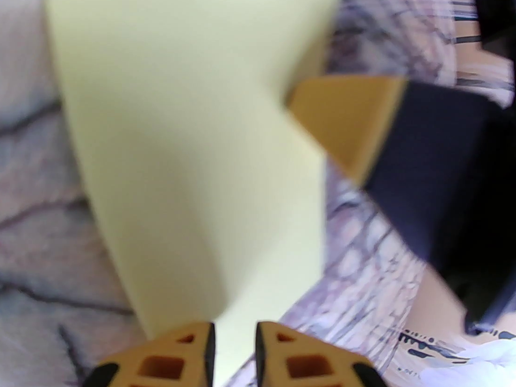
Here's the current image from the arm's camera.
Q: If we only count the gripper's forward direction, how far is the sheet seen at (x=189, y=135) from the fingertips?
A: 2.1 centimeters
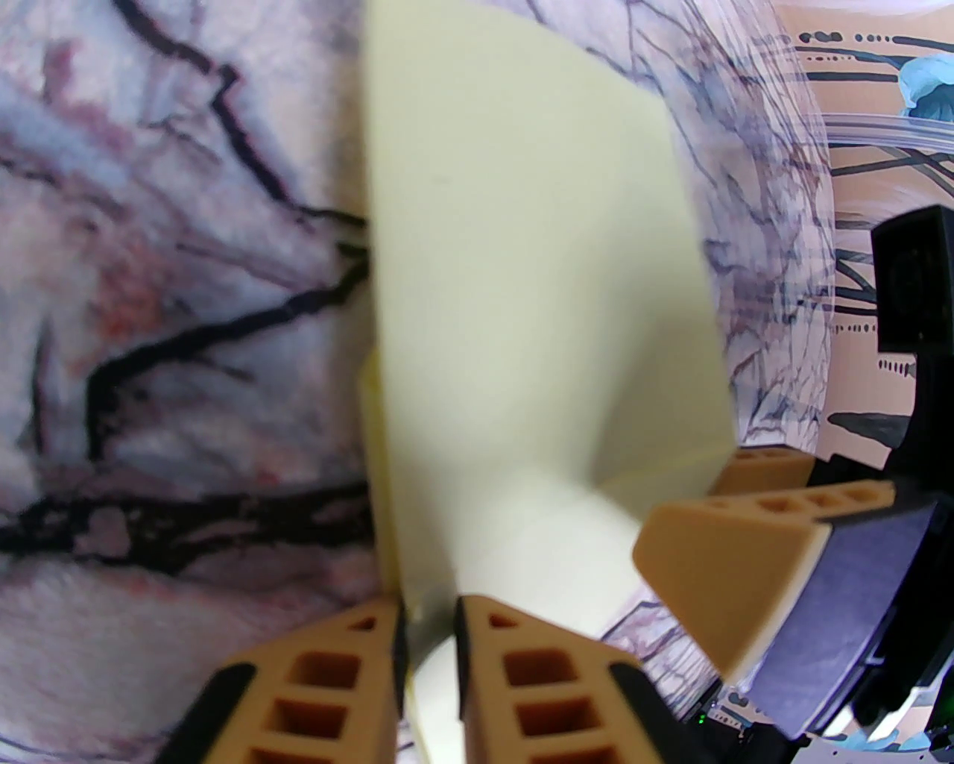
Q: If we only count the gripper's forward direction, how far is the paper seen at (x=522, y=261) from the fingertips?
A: 3.5 centimeters
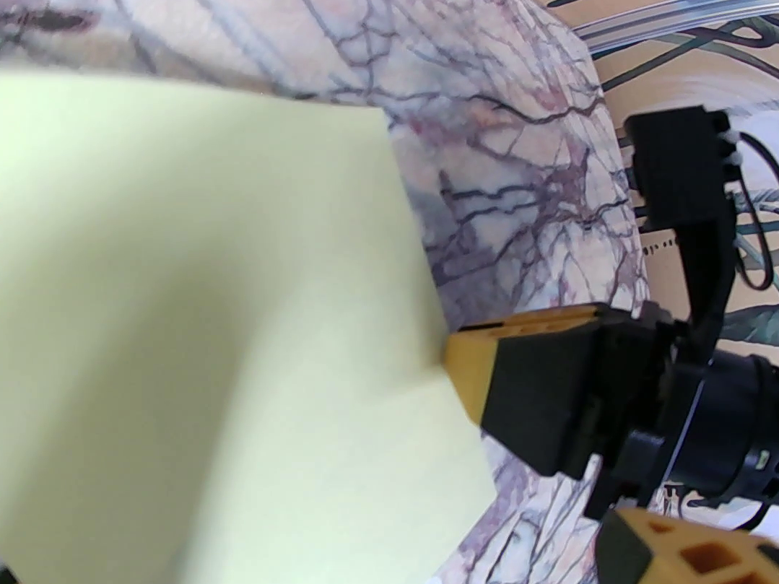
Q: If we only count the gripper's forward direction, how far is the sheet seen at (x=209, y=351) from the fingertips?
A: 4.8 centimeters
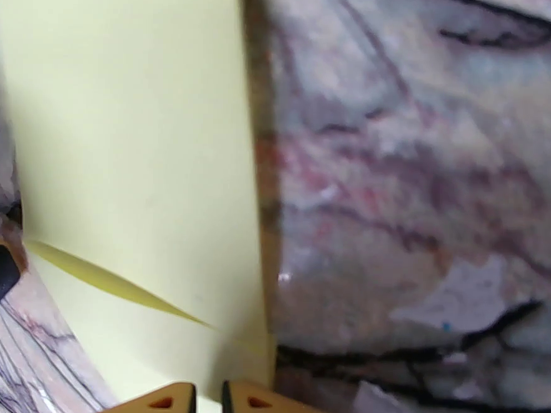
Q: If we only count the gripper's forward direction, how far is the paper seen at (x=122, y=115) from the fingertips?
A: 3.5 centimeters
